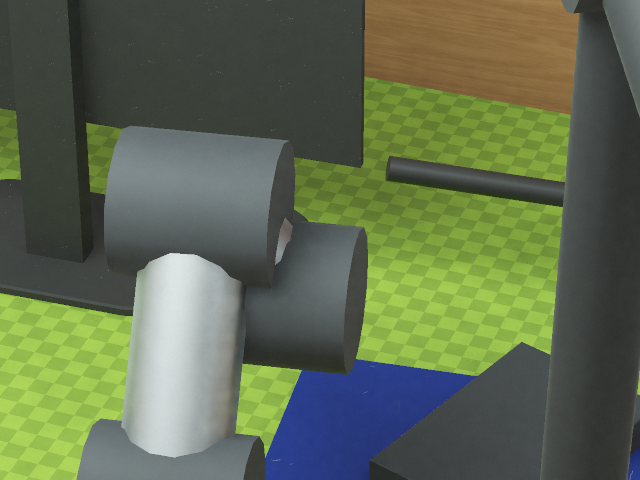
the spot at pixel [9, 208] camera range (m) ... 2.43
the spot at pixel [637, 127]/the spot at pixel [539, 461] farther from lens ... spot at pixel [539, 461]
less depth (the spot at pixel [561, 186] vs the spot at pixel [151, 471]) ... spot at pixel [151, 471]
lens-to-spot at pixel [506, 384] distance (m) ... 2.17
